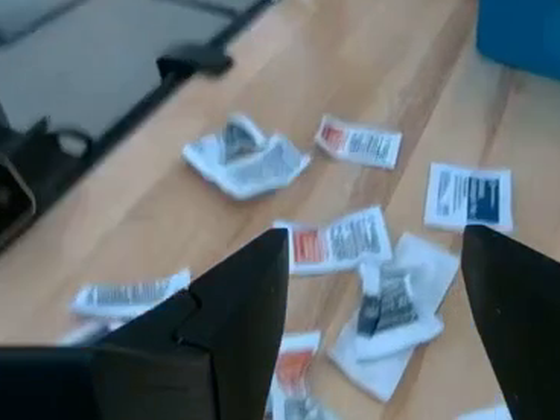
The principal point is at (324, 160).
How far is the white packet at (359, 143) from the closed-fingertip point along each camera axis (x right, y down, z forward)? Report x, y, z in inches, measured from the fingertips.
(0.4, -1.1, 8.8)
